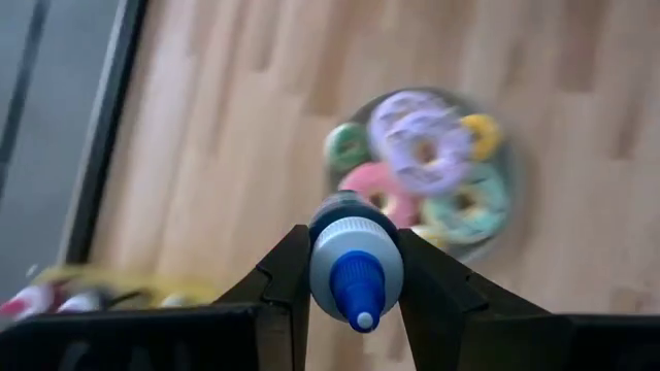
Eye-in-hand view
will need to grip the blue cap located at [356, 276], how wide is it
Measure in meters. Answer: 0.012 m
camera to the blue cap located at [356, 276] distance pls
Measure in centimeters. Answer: 7.9 cm
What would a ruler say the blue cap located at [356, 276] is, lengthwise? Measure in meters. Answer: 0.019 m
